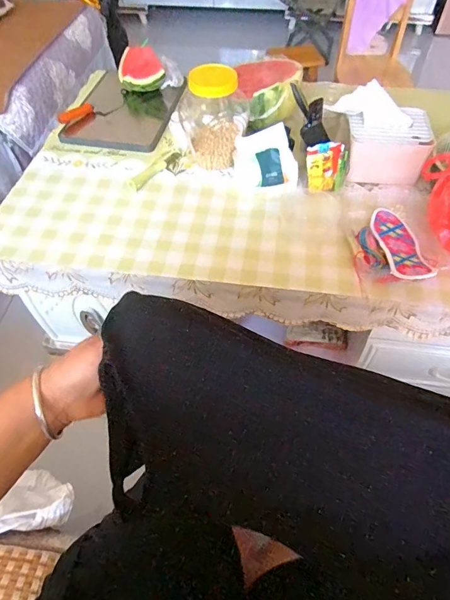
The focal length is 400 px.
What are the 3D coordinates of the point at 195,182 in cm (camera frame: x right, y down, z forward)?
(-6.7, -26.5, 89.9)

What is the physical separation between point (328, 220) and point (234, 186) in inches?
9.00

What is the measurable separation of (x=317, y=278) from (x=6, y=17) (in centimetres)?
179.8

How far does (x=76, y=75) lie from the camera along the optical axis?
158.5cm

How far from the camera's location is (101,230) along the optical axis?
2.661ft

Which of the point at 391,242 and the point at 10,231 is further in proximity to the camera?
the point at 10,231

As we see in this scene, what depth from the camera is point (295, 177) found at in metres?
0.860

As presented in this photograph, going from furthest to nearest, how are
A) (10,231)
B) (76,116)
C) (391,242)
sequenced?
(76,116), (10,231), (391,242)

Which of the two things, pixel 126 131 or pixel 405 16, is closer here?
pixel 126 131

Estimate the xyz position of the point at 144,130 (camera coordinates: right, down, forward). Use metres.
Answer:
(-0.221, -0.463, 1.088)

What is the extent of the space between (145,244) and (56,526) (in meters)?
0.496

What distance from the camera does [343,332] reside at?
3.378ft

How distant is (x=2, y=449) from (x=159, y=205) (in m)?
0.612

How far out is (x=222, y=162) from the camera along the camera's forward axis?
36.13 inches

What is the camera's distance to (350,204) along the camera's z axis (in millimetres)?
798

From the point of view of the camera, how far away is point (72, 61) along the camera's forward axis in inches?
61.87

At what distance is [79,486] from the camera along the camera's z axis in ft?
3.068

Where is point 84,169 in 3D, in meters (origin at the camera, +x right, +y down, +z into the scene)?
(-0.329, -0.305, 0.936)

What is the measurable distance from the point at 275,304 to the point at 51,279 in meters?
0.441

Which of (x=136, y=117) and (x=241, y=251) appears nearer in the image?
(x=241, y=251)

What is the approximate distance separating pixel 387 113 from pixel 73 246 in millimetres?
715

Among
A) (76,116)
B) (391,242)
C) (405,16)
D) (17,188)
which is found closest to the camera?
(391,242)

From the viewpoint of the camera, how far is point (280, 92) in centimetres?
89.0
